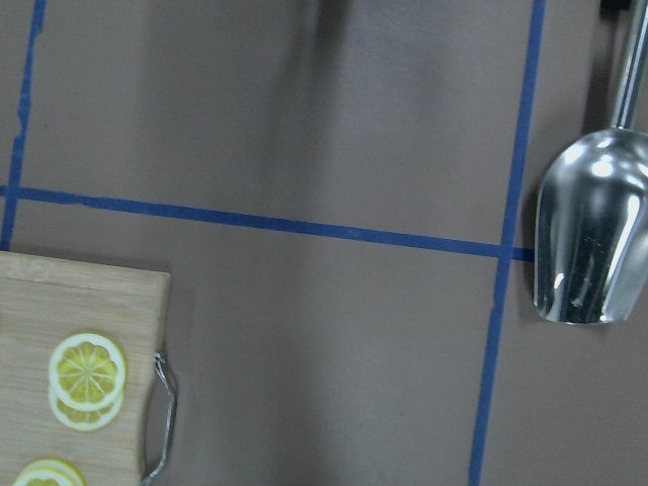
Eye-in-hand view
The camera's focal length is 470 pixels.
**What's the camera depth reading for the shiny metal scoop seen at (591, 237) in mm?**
333 millimeters

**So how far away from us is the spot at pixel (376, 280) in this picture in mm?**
367 millimeters

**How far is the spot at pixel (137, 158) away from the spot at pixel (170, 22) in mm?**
111 millimeters

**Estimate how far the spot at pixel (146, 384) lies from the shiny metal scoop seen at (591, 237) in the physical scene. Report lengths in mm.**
345 millimeters

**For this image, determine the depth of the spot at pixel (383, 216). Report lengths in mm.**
366 millimeters

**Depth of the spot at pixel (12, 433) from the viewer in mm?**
356 millimeters

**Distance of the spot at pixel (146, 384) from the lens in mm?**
355 millimeters

